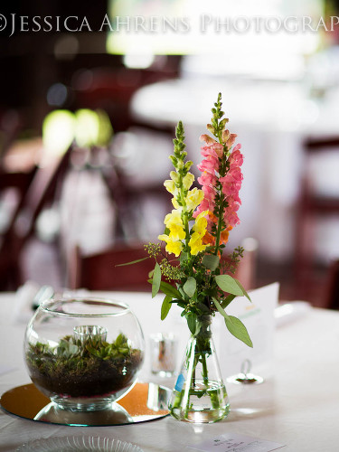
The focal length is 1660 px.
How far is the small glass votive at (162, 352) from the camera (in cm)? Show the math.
Edge pixels: (163, 332), (163, 378)
Physical span ≈ 6.5 cm
Span in pixels = 378 - 332 = 46 px
Distance = focal length × physical span / span in pixels = 1660 × 6.5 / 46 = 234.6 cm
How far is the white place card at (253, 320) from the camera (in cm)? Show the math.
Edge pixels: (277, 283), (223, 378)
Physical span ≈ 15.6 cm
Span in pixels = √((277 - 223)² + (378 - 283)²) = 109 px
Distance = focal length × physical span / span in pixels = 1660 × 15.6 / 109 = 237.6 cm
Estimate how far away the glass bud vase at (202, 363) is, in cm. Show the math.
Edge pixels: (200, 318), (221, 420)
Physical span ≈ 13.7 cm
Span in pixels = √((221 - 200)² + (420 - 318)²) = 104 px
Distance = focal length × physical span / span in pixels = 1660 × 13.7 / 104 = 218.7 cm
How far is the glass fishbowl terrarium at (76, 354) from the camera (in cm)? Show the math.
Edge pixels: (23, 353), (144, 353)
Physical span ≈ 15.8 cm
Span in pixels = 144 - 23 = 121 px
Distance = focal length × physical span / span in pixels = 1660 × 15.8 / 121 = 216.8 cm
